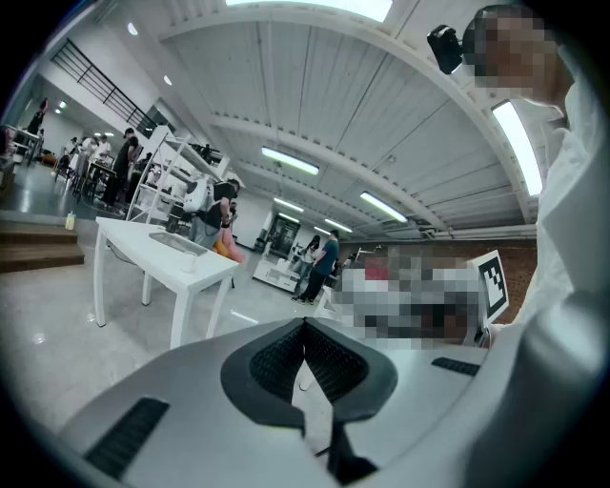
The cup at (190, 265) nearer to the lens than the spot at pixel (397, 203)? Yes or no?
yes
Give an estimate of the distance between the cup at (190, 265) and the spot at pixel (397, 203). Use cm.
381.4cm
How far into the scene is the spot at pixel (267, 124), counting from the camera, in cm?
217.0cm
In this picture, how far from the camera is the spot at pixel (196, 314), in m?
1.253m
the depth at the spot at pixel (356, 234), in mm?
5350mm
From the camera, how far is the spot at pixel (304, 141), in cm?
229.0cm
